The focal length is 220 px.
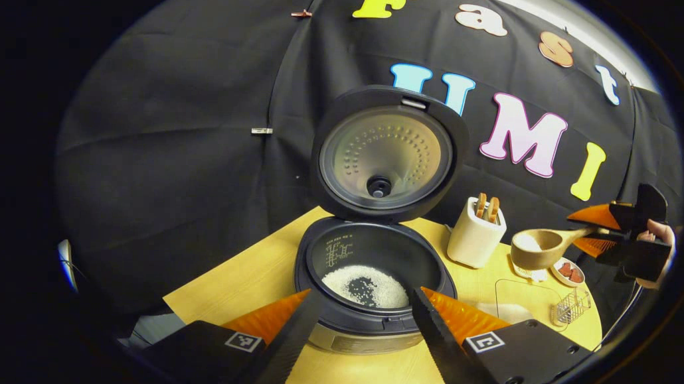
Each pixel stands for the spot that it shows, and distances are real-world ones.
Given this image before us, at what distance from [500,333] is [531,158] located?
2.865 feet

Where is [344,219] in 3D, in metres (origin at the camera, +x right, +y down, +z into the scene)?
(0.004, 0.058, 0.393)

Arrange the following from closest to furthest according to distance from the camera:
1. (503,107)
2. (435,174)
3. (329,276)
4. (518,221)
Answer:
(435,174) < (329,276) < (503,107) < (518,221)

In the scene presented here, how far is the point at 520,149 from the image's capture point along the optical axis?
1.921ft

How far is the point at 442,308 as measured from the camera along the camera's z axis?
0.317 feet

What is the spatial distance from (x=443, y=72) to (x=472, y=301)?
0.880 meters

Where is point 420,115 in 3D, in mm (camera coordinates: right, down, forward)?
(99, -115, 248)

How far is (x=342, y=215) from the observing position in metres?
0.387

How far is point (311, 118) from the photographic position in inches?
35.61

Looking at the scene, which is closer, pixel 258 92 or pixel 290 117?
pixel 258 92

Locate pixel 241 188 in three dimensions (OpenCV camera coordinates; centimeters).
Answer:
(-47.4, -2.2, 91.7)

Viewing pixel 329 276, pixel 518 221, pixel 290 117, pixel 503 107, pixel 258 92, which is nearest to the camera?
pixel 329 276

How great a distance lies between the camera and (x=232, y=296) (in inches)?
13.05

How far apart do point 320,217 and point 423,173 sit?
0.450 metres

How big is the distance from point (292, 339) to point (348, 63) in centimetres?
100.0

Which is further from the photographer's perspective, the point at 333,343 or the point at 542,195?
the point at 542,195

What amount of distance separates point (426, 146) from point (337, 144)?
0.133 metres

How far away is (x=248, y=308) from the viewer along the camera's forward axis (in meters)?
0.314

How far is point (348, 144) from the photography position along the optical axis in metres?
0.306

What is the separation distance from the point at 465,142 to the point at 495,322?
10.65 inches

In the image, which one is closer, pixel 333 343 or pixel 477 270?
pixel 333 343

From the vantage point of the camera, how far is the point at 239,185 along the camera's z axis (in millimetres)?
899

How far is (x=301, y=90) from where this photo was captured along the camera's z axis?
2.866ft
